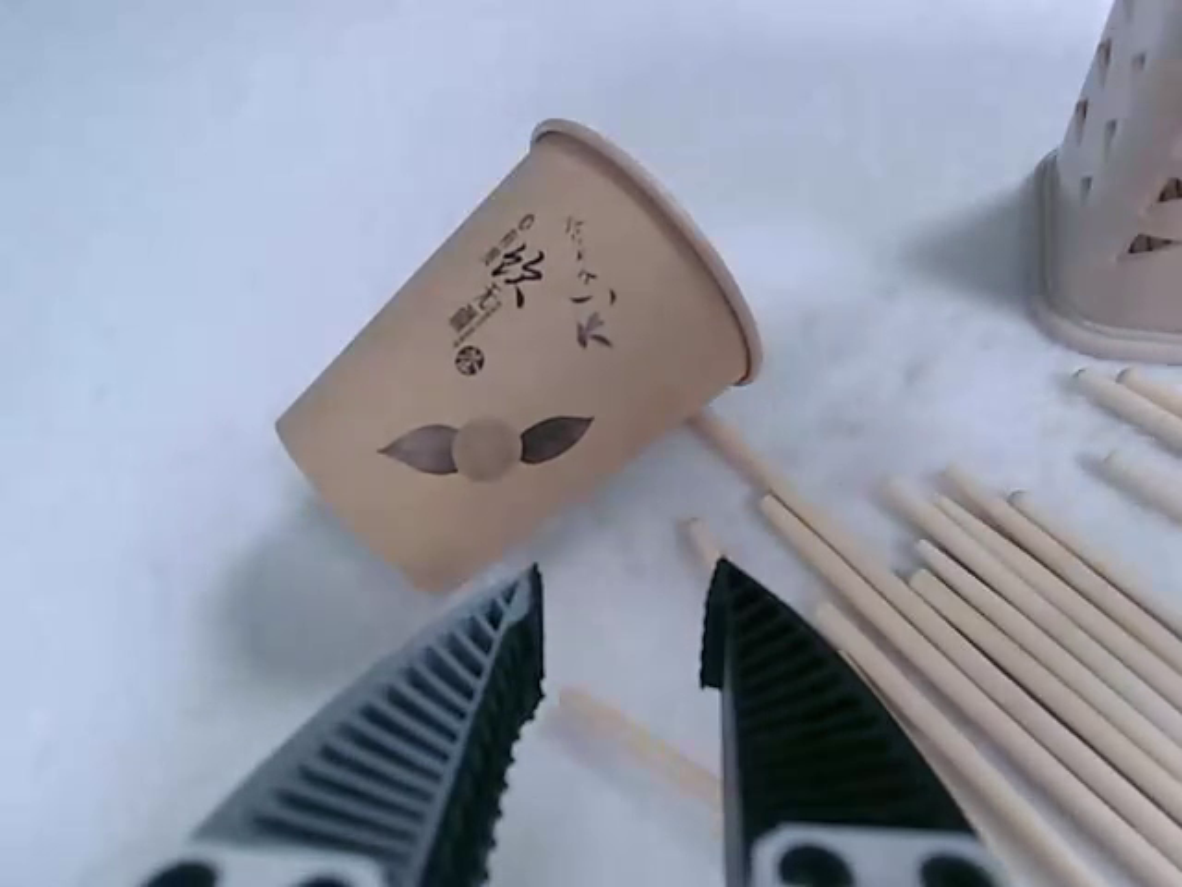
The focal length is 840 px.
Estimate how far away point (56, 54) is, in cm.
28.7
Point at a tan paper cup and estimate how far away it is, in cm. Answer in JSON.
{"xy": [518, 353], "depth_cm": 14.1}
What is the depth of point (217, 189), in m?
0.24
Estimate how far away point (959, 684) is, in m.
0.15
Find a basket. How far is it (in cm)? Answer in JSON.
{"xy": [1118, 204], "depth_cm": 15.3}
